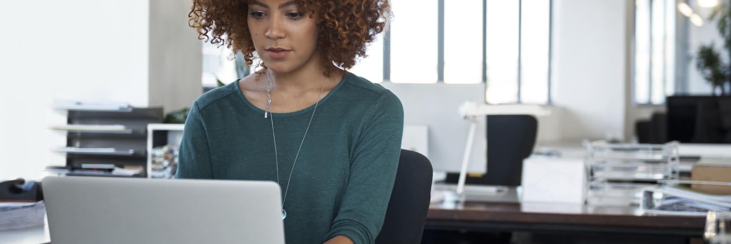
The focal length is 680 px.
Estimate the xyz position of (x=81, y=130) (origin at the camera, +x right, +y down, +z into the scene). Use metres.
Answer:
(-1.13, 0.04, 2.70)

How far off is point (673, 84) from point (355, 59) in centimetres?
986

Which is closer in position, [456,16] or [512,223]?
[512,223]

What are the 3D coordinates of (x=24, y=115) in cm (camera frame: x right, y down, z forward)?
(-151, -3, 301)

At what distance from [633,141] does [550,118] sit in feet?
3.34

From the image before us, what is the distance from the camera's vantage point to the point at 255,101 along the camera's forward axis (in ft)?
4.45

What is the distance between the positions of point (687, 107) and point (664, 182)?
10.5ft

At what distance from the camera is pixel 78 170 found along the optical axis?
2.71 meters

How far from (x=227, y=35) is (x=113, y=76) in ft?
5.29

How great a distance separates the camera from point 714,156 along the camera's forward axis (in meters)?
4.80

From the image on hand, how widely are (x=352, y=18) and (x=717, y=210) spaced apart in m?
1.32

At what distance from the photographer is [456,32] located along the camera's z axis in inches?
294

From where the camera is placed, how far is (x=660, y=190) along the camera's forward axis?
6.98ft

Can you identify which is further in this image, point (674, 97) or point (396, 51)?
point (396, 51)

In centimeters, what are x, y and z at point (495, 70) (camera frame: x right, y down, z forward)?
(153, -61, 795)

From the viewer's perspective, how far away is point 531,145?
3818mm

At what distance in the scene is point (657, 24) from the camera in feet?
31.8

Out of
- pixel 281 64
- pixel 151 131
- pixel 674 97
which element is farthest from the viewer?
pixel 674 97

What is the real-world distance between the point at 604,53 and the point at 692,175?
17.9 ft

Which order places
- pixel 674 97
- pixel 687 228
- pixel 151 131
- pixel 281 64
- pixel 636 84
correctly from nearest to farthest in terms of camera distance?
pixel 281 64 < pixel 687 228 < pixel 151 131 < pixel 674 97 < pixel 636 84

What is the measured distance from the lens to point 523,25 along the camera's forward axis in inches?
317

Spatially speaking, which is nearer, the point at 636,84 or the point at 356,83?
the point at 356,83

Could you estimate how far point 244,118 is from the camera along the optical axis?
4.36ft
